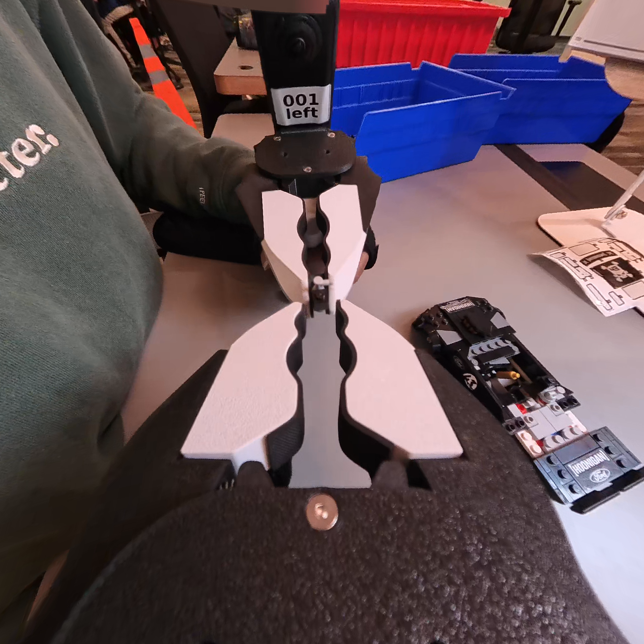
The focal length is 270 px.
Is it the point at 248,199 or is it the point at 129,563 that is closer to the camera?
the point at 129,563

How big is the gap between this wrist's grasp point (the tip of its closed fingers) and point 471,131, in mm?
478

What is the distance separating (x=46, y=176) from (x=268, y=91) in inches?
5.65

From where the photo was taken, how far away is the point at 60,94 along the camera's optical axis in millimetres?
198

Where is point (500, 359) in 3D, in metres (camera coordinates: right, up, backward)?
(0.140, -0.029, -0.212)

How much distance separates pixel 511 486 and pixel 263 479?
0.052m

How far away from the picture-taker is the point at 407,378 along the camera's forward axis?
0.273 feet

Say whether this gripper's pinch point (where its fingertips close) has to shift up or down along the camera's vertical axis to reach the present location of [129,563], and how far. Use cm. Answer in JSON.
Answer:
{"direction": "down", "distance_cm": 4.7}

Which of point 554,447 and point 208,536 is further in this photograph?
point 554,447

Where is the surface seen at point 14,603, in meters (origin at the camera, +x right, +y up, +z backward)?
(-0.162, -0.149, -0.143)

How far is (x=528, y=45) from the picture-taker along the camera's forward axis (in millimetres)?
2495

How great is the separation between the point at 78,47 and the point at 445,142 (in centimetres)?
45.7

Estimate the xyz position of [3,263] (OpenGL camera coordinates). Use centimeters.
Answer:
(-15.8, 2.9, -13.4)

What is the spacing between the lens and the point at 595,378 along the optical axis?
23.3 cm

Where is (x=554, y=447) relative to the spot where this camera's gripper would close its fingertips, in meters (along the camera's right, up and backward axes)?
(0.151, -0.089, -0.031)

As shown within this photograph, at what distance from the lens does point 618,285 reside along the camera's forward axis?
28.8 centimetres

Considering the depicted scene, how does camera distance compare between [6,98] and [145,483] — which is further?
[6,98]

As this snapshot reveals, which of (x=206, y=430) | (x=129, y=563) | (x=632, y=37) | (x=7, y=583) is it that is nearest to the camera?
(x=129, y=563)

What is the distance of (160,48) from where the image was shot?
3.078 metres

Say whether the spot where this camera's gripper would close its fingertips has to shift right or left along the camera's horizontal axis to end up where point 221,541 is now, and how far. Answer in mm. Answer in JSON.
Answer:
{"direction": "left", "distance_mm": 17}

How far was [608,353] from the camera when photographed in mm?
249

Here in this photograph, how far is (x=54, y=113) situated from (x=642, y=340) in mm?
509

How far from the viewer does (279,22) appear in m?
0.138

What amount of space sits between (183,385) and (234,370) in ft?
0.049

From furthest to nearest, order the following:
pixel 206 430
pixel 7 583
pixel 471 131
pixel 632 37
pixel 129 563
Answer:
1. pixel 471 131
2. pixel 632 37
3. pixel 7 583
4. pixel 206 430
5. pixel 129 563

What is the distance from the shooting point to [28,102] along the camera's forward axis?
0.158 meters

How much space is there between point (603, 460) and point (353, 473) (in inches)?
6.12
